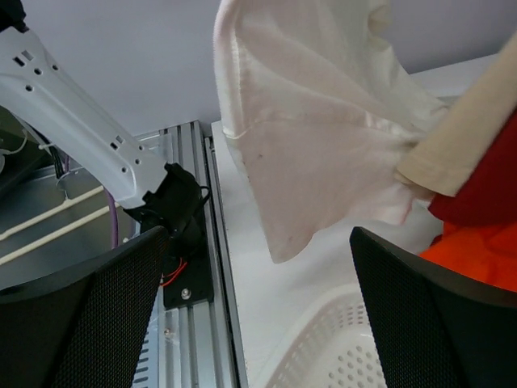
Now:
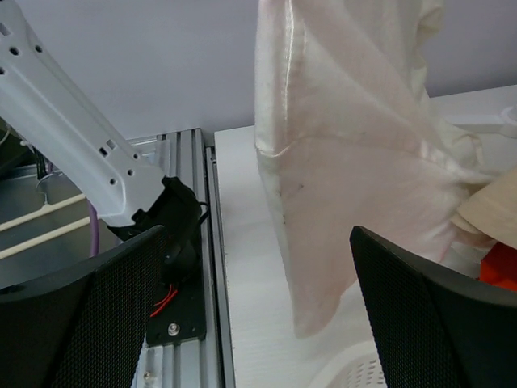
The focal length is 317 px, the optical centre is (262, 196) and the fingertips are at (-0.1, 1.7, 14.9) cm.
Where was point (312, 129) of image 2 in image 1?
[264, 116]
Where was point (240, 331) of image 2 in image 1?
[243, 292]
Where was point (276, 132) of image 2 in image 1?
[235, 121]
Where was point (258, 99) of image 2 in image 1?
[220, 101]
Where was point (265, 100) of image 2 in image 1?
[225, 101]
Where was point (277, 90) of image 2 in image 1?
[232, 94]
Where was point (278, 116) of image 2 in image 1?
[235, 111]
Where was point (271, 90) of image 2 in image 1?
[228, 94]
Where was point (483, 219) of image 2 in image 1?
[412, 170]
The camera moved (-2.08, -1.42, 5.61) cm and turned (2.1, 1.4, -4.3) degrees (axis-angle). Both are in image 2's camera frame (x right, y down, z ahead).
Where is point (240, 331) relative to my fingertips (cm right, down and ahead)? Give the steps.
In image 1: (243, 292)
Lens distortion: small
With the camera's turn undone = (243, 292) rotated by (-2.1, -1.4, 4.3) degrees = (227, 303)
Shift in y = 303 - 331 = -28 px
Pixels from centre = 303 - 196 = 107 px
Depth = (focal length × move down - pixels from centre × move ahead) / shift = (317 × (-1.42) - 107 × 5.61) / (-28) = (-450.14 - 600.27) / (-28) = -1050.41 / (-28) = 37.5 cm
Right of the camera = (x - centre x) × depth / focal length = (240 - 262) × 37.5 / 317 = -2.6 cm
Down from the camera = (y - centre y) × depth / focal length = (331 - 196) × 37.5 / 317 = 16.0 cm
Offset = (right, down, depth) - fingertips = (-2.6, 16.0, 37.5) - (-0.1, 1.7, 14.9) = (-2.5, 14.3, 22.6) cm
Between the fingers? no
